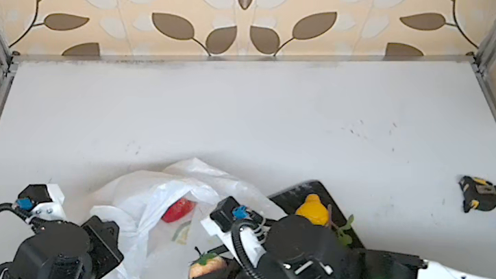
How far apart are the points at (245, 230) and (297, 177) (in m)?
0.437
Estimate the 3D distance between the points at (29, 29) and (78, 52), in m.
0.126
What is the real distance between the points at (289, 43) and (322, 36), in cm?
8.0
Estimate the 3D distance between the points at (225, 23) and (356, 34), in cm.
31.9
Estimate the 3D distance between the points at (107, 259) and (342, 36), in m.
0.829
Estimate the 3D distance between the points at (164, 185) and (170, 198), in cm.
2.3
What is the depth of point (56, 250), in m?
0.500
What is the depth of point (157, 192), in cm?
73.8
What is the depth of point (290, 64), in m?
1.230
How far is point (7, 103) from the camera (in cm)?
115.8
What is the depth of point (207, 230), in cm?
62.5
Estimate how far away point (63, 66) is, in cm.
123.2
